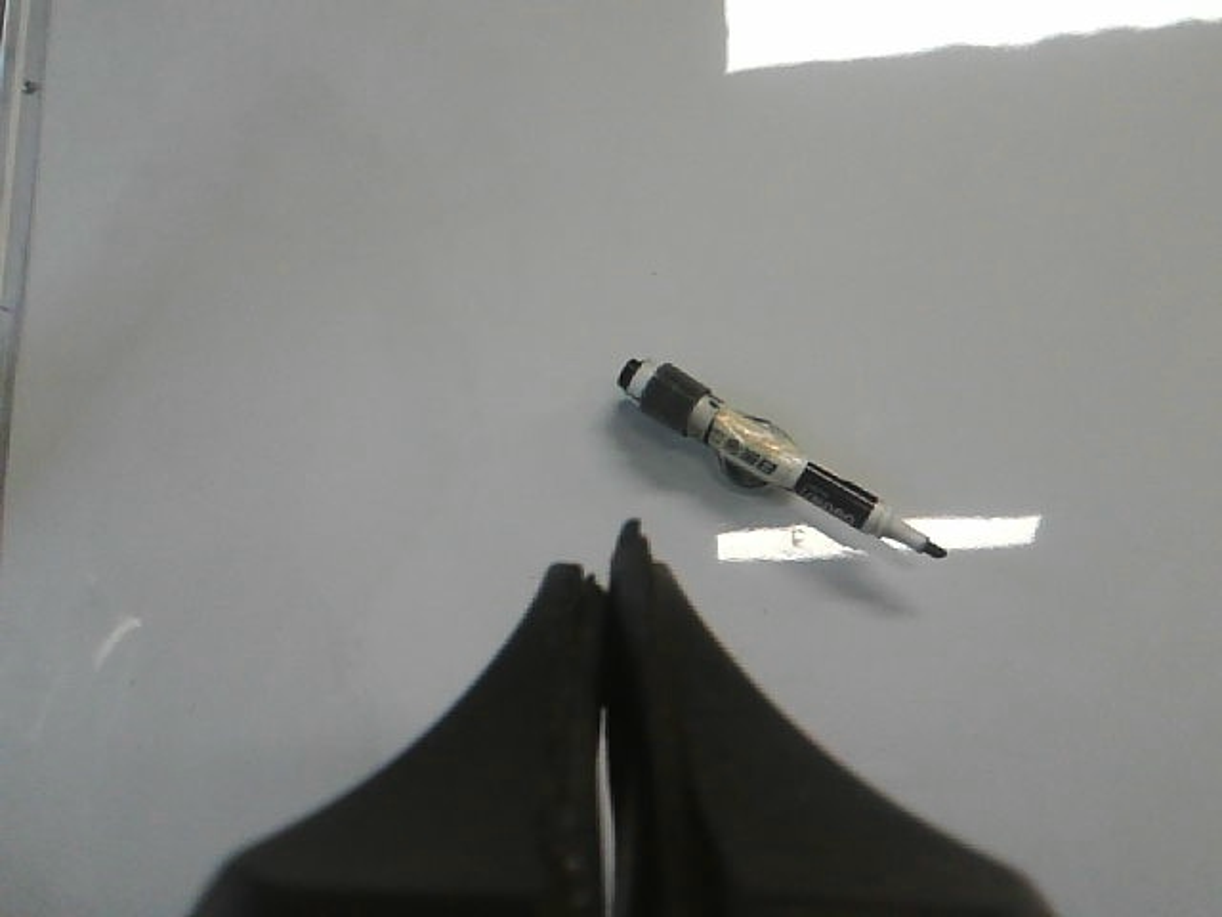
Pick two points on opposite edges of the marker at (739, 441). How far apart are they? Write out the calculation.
Real size ≈ 11.8 cm
Edges: (626, 363), (880, 539)
Apparent size = √((880 - 626)² + (539 - 363)²) = 309 px
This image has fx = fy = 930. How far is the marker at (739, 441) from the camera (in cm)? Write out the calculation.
Depth = focal length × real size / apparent size = 930 × 11.8 / 309 = 35.5 cm
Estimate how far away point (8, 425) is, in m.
0.40
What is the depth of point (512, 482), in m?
0.38
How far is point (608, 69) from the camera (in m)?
0.42
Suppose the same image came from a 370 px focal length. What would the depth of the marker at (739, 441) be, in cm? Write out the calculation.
Depth = focal length × real size / apparent size = 370 × 11.8 / 309 = 14.1 cm
